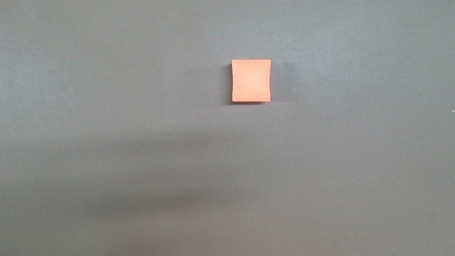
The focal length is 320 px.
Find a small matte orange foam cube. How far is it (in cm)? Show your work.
Pixel: (250, 71)
Edge pixels: (251, 60), (251, 101)
Span in pixels = 101 − 60 = 41 px
True span ≈ 6.3 cm
Depth = focal length × true span / span in pixels = 320 × 6.3 / 41 = 49.2 cm
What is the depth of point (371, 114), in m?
0.556
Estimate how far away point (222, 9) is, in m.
0.519
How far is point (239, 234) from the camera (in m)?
0.615
